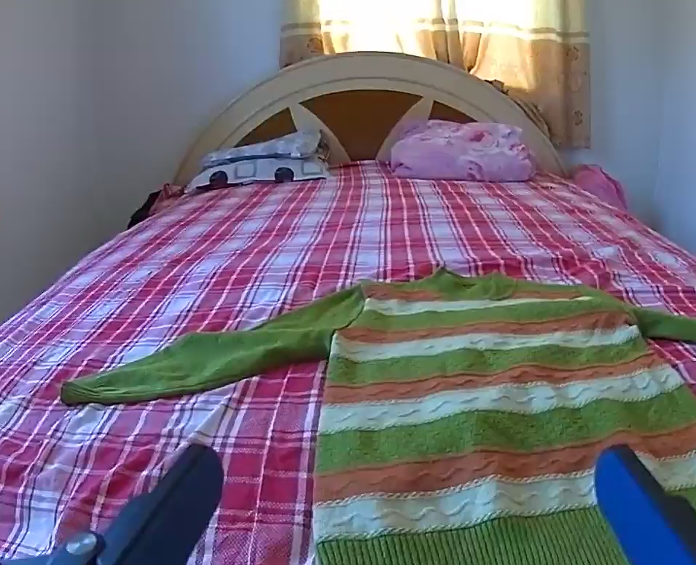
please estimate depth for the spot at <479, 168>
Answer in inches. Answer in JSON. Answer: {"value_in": 57.6}
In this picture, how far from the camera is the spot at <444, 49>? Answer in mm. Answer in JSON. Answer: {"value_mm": 1704}
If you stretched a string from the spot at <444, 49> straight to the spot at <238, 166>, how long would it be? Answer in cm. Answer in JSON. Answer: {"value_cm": 98.1}
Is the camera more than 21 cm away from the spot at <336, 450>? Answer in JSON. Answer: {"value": true}
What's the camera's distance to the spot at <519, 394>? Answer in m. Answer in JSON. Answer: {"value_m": 0.375}
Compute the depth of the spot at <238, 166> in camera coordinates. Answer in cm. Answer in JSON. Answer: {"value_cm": 164.4}
